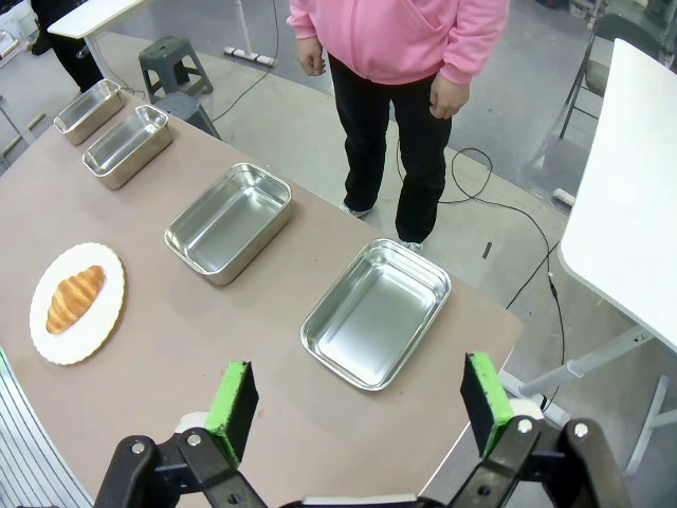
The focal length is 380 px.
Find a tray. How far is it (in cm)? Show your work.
Location: (370, 322)
Opposite edges: (336, 282), (418, 343)
Apparent size = √((418 − 336)² + (343 − 282)²) = 102 px
True size ≈ 13.0 cm
Depth = focal length × true size ÷ apparent size = 380 × 13.0 ÷ 102 = 48.4 cm
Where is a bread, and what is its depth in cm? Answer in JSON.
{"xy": [76, 293], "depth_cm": 51.9}
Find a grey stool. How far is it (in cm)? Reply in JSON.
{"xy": [163, 55], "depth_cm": 179.1}
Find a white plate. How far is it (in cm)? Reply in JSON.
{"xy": [67, 348], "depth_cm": 49.0}
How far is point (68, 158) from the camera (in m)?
0.728
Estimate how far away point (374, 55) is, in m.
0.728
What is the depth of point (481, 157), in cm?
183.6
